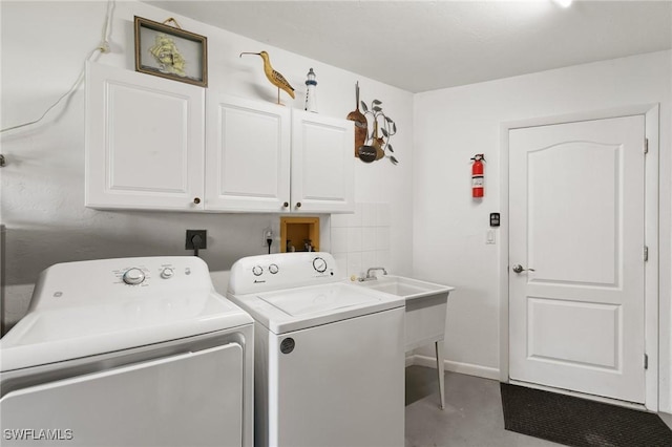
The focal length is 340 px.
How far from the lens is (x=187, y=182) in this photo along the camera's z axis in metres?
1.58

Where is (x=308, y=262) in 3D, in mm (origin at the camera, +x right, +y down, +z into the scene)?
(-166, 234, 2014)

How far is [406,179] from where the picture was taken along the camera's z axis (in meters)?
3.10

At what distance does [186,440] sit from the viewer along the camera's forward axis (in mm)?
1110

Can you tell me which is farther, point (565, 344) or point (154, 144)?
point (565, 344)

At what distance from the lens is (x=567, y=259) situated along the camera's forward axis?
2561 millimetres

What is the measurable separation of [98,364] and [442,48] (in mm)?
2482

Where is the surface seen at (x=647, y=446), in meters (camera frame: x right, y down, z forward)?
(1.79, 1.28, 1.94)

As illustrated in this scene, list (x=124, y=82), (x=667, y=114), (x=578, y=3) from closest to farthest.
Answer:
(x=124, y=82)
(x=578, y=3)
(x=667, y=114)

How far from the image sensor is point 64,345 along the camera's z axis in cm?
94

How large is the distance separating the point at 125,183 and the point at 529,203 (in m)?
2.73

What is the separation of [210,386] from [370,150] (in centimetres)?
211

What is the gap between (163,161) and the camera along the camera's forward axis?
1507 mm

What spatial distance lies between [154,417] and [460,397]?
86.2 inches

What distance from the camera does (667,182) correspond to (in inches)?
88.7

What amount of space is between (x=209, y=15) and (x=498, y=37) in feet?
5.67

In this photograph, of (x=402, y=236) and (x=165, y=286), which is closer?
(x=165, y=286)

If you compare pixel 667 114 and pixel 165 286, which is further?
pixel 667 114

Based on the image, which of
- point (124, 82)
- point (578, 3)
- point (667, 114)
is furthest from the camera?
point (667, 114)

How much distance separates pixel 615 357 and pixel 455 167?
5.96 feet

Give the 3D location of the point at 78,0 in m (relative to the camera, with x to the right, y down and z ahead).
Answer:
(-1.22, -1.05, 1.60)

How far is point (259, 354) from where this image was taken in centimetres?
144

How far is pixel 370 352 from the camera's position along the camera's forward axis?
1584mm
